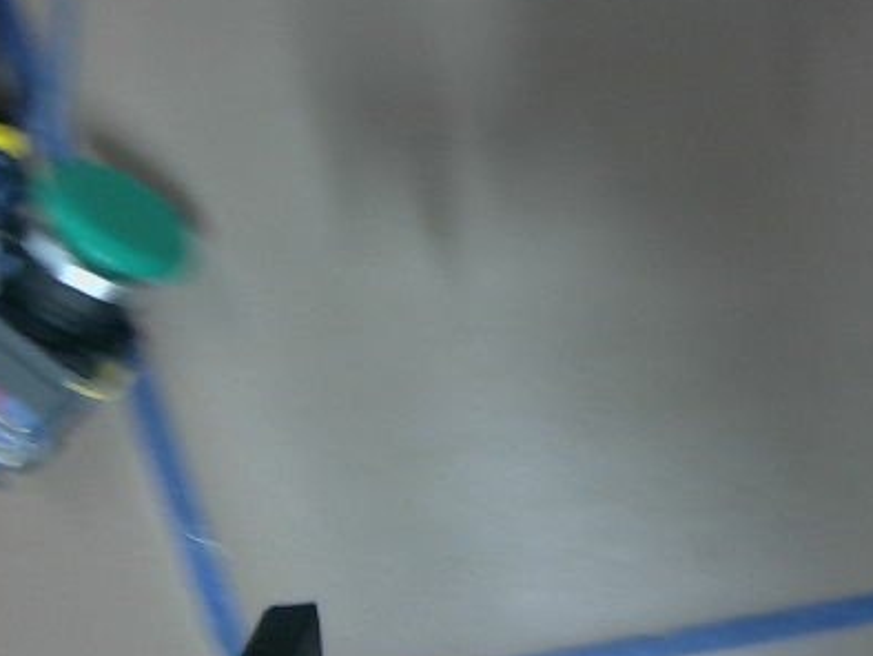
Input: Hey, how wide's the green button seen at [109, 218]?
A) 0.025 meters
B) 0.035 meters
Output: A) 0.025 meters
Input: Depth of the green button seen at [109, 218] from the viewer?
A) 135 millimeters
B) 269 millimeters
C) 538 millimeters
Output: B) 269 millimeters
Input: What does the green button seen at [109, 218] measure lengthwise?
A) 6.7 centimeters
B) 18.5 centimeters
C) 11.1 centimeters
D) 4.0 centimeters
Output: D) 4.0 centimeters
